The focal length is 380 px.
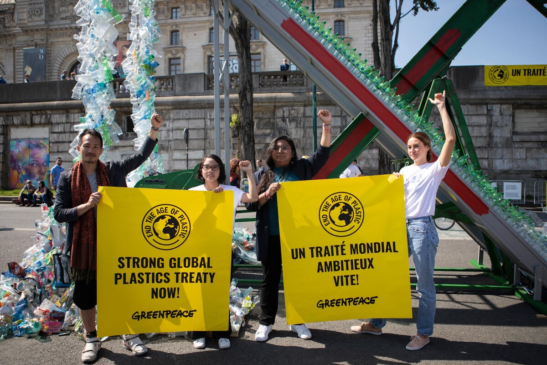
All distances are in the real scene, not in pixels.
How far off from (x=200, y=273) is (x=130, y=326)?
0.71 metres

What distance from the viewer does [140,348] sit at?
10.8 ft

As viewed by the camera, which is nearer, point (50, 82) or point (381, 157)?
point (381, 157)

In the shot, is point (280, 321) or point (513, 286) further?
point (513, 286)

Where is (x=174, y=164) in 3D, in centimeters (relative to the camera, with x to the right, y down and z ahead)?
(-525, -93, 2034)

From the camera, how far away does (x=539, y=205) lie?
16.7 meters

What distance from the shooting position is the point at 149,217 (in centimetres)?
331

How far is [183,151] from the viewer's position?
2028cm

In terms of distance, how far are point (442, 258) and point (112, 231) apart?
228 inches

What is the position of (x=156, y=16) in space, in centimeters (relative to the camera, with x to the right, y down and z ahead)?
(-1073, -1521, 3525)

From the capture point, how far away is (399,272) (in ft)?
11.2

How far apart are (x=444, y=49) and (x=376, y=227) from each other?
102 inches

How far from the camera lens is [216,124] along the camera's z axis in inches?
216

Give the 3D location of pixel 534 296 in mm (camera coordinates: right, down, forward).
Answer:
(2954, 1295, 4355)

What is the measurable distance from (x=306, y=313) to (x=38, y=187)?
16.9 metres

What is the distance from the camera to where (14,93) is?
2261cm

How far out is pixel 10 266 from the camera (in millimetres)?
4480

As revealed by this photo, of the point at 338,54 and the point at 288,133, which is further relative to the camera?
the point at 288,133

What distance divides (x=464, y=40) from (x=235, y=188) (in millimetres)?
3347

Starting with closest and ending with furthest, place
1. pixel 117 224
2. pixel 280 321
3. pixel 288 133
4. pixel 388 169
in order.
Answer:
1. pixel 117 224
2. pixel 280 321
3. pixel 388 169
4. pixel 288 133

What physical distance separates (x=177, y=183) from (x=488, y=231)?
3.57 meters

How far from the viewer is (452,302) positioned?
15.0 feet

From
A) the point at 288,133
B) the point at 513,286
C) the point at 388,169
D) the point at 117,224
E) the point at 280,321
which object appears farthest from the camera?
the point at 288,133
